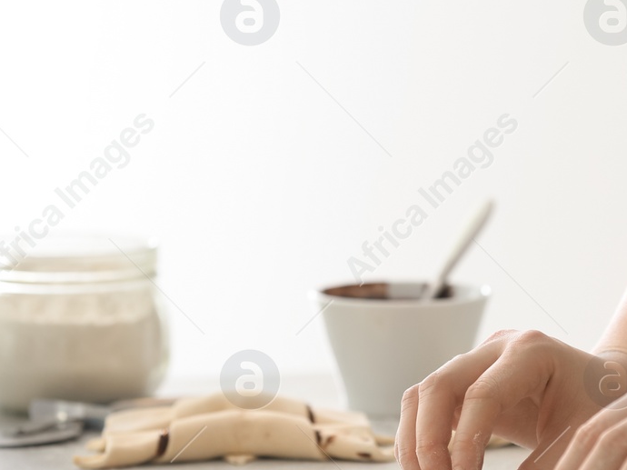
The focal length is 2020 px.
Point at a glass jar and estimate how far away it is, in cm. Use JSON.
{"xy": [66, 320], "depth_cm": 109.1}
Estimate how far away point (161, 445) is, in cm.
99.7
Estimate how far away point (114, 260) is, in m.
1.111
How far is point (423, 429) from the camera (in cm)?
88.6
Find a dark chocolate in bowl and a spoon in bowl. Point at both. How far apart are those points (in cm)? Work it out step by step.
Dark chocolate in bowl: at (379, 293), depth ≈ 114.5 cm
Spoon in bowl: at (458, 251), depth ≈ 113.6 cm
Offset in the image plane ≈ 5.1 cm
Depth offset = 114.5 − 113.6 = 0.9 cm
Total distance = √(offset in the image plane² + depth offset²) = √(5.1² + 0.9²) = 5.2 cm
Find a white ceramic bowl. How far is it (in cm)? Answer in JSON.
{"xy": [395, 336], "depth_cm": 109.7}
